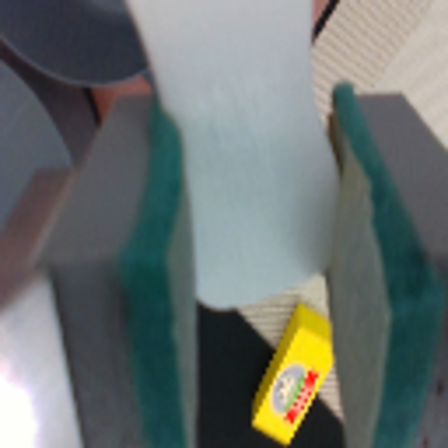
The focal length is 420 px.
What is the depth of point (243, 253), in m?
0.076
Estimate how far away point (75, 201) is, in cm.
5.8
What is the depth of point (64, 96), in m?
0.242
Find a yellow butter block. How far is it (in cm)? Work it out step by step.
Location: (302, 362)
Edges: (270, 362), (320, 387)
Apparent size = sqrt((320 - 270)^2 + (387 - 362)^2) = 56 px
Real size: about 4.6 cm
Distance = focal length * real size / apparent size = 420 * 4.6 / 56 = 34.5 cm
